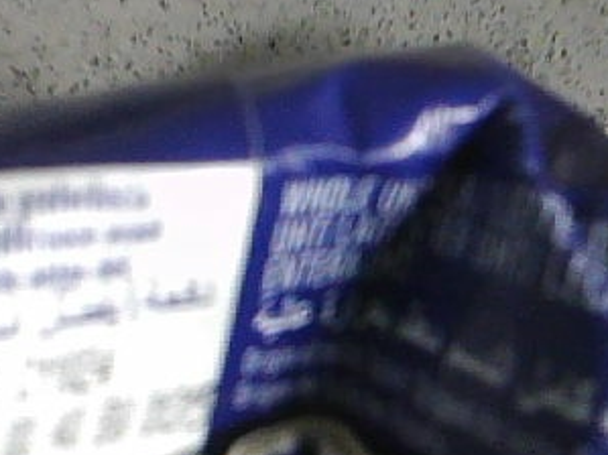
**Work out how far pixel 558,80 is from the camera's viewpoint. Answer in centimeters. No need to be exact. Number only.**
35

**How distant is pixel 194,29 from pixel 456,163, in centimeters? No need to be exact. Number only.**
25

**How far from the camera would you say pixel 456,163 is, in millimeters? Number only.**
76

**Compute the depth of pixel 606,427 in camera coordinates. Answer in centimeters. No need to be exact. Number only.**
7

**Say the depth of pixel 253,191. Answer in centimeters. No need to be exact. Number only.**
7

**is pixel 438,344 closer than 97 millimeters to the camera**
Yes

